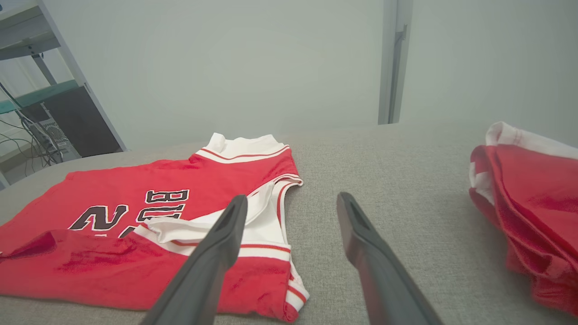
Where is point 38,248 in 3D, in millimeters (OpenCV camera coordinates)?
(-277, 74, 233)

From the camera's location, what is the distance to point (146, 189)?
309 millimetres

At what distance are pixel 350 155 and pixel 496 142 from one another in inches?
6.46

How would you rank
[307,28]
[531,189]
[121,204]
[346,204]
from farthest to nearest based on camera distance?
[307,28] > [121,204] > [531,189] > [346,204]

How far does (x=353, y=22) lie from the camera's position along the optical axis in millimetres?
558

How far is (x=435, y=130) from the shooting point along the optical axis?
0.352m

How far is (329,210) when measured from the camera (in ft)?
0.746

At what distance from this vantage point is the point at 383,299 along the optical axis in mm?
62

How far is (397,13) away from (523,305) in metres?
0.648

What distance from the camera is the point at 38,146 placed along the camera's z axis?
108.4 cm

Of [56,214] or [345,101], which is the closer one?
[56,214]

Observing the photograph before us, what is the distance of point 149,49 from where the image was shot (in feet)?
2.151

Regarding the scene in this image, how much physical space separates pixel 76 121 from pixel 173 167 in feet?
4.668

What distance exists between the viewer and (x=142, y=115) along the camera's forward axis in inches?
31.05

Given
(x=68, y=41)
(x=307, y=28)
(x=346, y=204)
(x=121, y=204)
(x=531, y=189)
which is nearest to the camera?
(x=346, y=204)

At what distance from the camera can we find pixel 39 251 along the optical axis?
0.235m

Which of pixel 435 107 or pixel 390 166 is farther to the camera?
pixel 435 107

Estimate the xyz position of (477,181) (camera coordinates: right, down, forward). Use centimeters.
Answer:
(15.8, 0.0, 18.1)

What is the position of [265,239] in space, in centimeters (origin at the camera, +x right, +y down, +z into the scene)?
(-2.0, 5.0, 19.1)

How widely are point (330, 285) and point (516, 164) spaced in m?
0.165

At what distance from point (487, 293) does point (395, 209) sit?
9.1 centimetres

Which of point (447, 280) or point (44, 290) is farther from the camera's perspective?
point (44, 290)

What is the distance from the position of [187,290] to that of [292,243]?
147 mm
